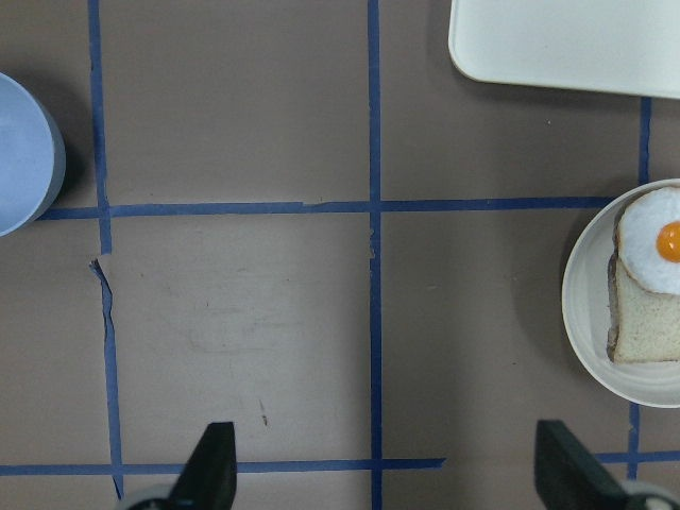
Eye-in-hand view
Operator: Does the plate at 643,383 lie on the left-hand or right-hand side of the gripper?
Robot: right
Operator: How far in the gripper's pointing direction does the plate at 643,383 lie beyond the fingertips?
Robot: around 11.0 inches
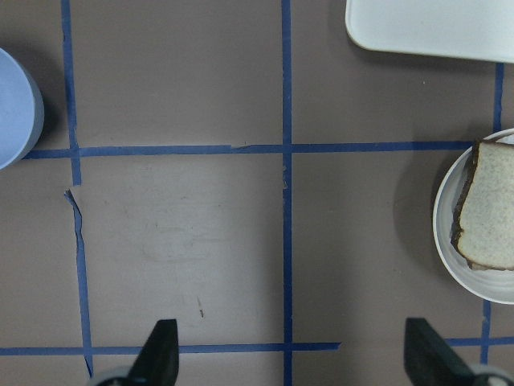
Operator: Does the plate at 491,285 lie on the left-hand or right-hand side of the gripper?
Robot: right
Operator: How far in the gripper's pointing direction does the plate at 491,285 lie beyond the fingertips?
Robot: around 10.7 inches
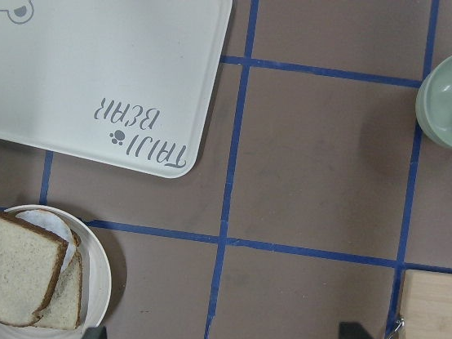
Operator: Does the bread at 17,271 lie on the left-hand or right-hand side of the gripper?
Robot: left
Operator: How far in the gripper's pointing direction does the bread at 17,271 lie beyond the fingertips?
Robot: around 12.1 inches
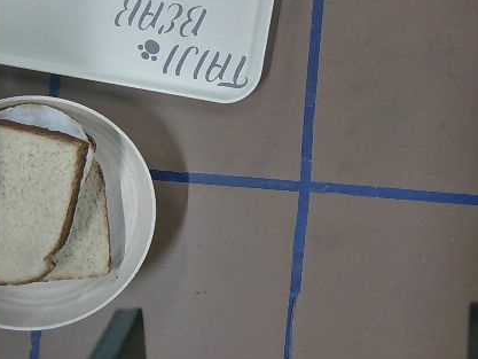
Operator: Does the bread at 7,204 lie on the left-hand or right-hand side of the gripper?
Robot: left
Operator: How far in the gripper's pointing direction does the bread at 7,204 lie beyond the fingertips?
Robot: around 11.3 inches
